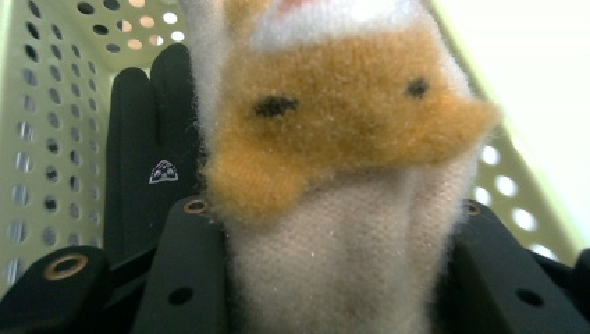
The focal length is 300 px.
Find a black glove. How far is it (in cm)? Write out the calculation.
Location: (155, 149)
Edges: (107, 153), (203, 156)
Apparent span = sqrt((203 - 107)^2 + (156 - 153)^2) = 96 px
Actual span: about 5.8 cm
Distance = focal length * actual span / apparent span = 300 * 5.8 / 96 = 18.1 cm
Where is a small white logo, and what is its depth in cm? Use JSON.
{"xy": [164, 173], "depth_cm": 16.4}
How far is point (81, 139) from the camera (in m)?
0.174
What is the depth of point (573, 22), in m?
0.268
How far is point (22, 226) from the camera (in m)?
0.122
